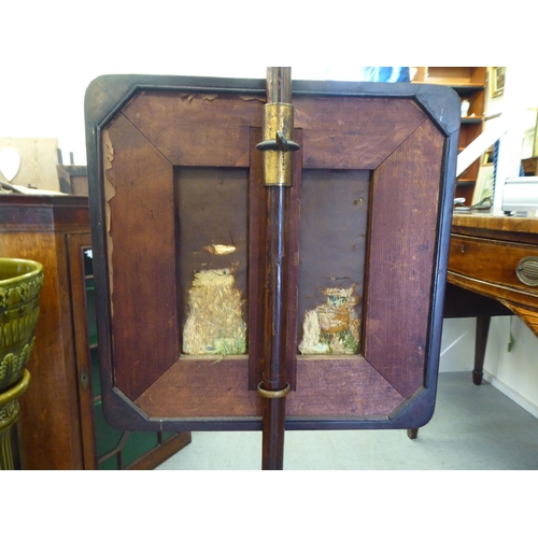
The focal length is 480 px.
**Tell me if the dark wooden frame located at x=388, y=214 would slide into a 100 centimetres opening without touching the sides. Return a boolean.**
True

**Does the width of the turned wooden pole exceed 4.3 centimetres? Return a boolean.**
False

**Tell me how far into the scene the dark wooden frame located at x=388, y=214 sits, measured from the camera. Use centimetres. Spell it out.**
Sixty-five centimetres

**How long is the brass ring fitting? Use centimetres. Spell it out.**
Four centimetres

